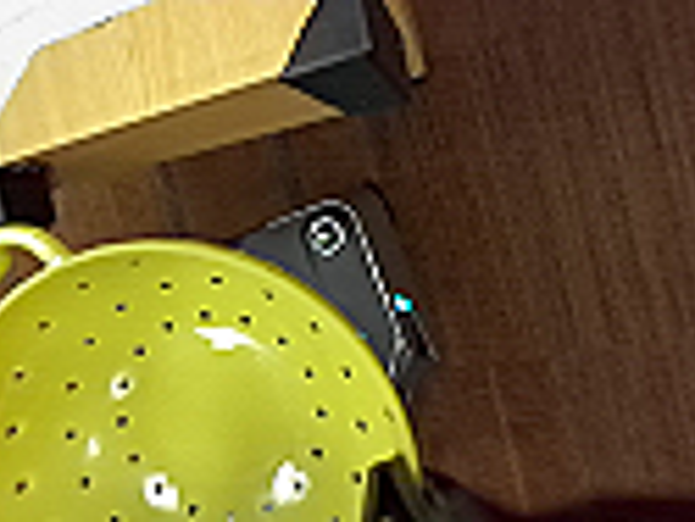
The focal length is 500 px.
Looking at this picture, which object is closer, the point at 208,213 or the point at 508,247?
the point at 508,247

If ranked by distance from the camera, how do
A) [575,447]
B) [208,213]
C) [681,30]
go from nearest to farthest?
[681,30], [575,447], [208,213]

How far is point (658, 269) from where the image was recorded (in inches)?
36.25

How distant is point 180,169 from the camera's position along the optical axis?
1195 mm

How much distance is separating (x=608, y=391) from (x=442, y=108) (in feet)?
2.068

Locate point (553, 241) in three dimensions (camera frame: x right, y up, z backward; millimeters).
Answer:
(387, 37, -964)

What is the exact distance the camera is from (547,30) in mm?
917

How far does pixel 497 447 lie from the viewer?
1.052 metres

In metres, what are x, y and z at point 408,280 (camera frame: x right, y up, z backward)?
(0.106, -0.034, -0.883)

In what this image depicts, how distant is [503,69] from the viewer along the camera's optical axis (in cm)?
94.7

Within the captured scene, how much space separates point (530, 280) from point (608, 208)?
0.188m

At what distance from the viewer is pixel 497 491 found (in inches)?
42.22

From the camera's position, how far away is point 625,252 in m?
0.932

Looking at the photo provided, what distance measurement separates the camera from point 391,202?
41.15 inches

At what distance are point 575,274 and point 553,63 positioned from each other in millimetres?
390

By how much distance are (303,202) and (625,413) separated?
2.506 ft

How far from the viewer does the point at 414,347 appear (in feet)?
2.622

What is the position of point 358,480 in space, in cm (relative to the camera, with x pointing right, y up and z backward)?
(0.3, -7.1, -16.2)

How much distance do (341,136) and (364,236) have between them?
13.91 inches

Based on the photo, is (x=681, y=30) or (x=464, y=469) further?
(x=464, y=469)

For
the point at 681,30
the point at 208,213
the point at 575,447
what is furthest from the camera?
the point at 208,213

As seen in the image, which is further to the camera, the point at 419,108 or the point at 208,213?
the point at 208,213

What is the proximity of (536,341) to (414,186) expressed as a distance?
39.0 cm
